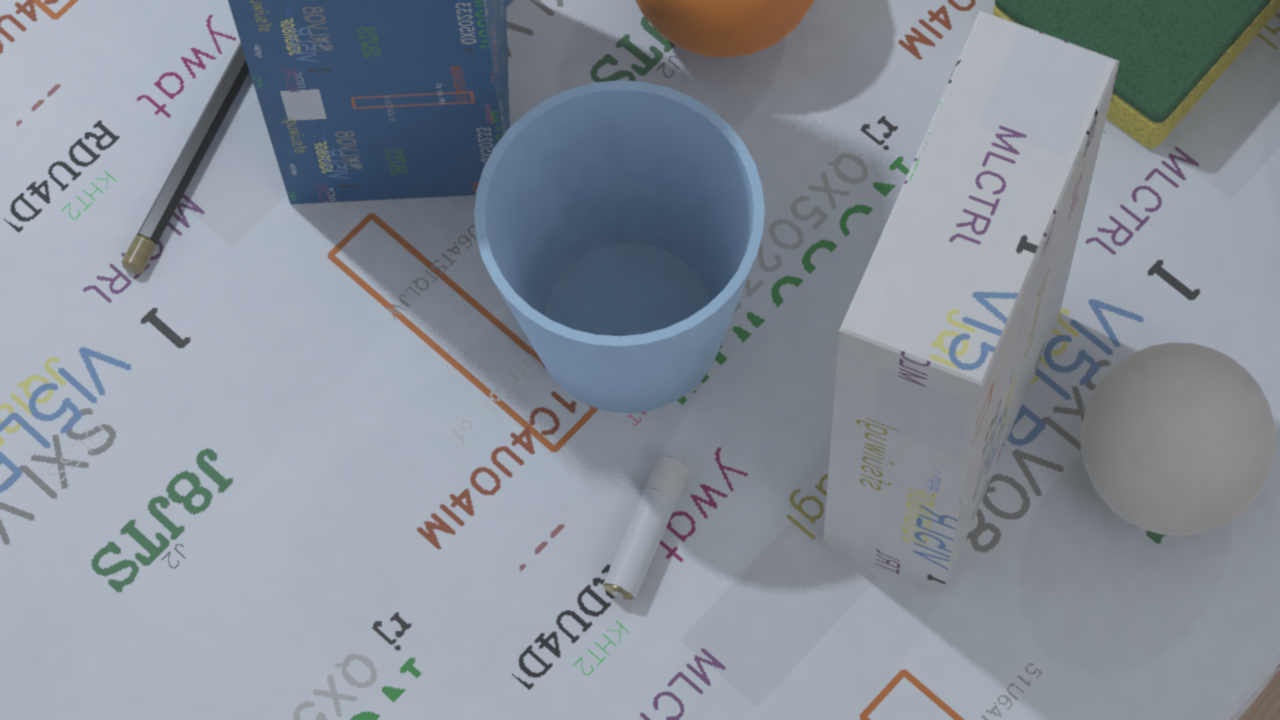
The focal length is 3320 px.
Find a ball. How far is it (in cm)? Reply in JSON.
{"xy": [1178, 438], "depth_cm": 95.0}
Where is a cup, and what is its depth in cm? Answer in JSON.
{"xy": [621, 238], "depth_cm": 103.0}
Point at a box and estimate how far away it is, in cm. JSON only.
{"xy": [961, 297], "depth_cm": 84.0}
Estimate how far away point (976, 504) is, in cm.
98.5
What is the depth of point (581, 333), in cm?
93.3
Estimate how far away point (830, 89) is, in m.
1.05
